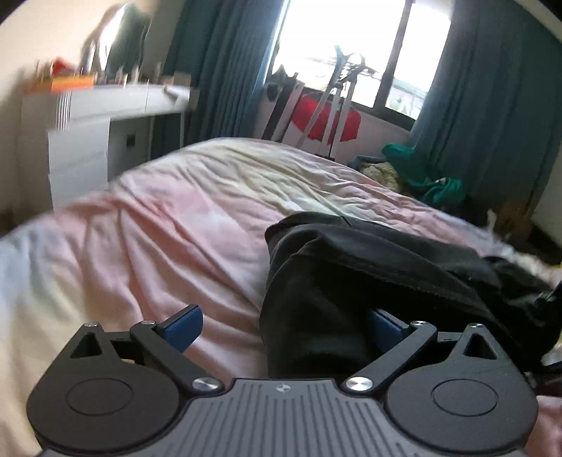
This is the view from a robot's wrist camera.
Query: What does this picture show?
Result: A black gripper is close to a bunched-up piece of dark fabric lying on a bed with a pale, patterned cover.
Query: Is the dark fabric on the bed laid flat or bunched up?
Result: The dark fabric is bunched up in a heap.
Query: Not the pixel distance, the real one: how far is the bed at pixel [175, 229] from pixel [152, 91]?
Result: 4.6 ft.
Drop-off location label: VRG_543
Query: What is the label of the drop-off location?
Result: The drop-off location label is VRG_543.
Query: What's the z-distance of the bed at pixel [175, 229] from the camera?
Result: 0.9 ft.
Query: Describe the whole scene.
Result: A bed with a pale pink and cream cover fills most of the view, with a heap of dark fabric on it right in front of a black gripper. Behind the bed there is a bright window with blue-grey curtains, and something red and something green are near it. A white piece of furniture with assorted items on top stands at the left.
